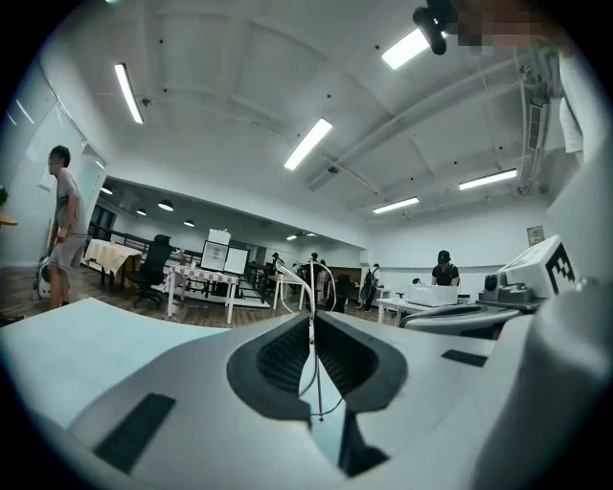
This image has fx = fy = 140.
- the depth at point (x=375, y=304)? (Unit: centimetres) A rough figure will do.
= 443
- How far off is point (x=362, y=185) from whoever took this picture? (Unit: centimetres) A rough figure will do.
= 365
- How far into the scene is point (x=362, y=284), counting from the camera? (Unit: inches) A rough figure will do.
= 203
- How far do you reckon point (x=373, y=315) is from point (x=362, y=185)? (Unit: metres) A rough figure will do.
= 3.66
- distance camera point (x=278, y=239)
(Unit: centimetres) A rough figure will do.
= 536
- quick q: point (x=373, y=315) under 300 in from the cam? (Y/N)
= Y
